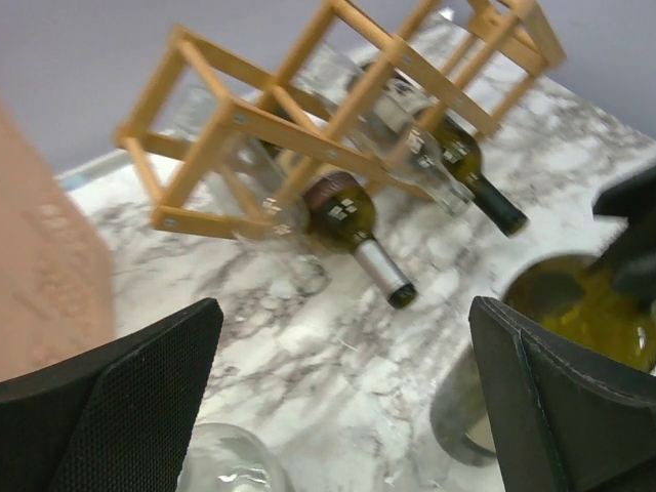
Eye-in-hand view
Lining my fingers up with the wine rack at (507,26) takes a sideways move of 14.8 cm to the right.
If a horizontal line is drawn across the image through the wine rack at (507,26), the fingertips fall below it.
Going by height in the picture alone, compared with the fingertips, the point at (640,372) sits lower.
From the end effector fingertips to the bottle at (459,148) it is 38.5 cm.
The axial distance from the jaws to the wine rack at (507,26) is 35.9 cm.
